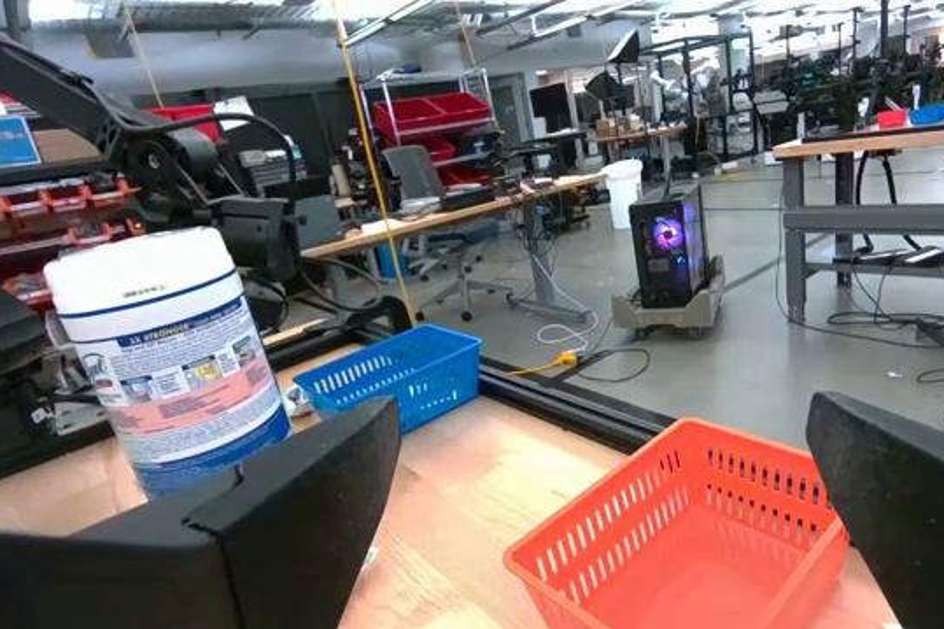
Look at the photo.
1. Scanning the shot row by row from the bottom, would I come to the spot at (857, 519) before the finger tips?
yes
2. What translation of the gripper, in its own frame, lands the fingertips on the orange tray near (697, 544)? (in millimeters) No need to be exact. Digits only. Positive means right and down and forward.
[76, 184, 167]
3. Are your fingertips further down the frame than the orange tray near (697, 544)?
no
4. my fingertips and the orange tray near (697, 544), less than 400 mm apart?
yes
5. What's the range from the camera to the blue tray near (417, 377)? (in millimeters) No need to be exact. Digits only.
507
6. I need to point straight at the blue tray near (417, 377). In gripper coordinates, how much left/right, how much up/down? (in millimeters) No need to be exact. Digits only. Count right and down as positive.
[-128, 172]
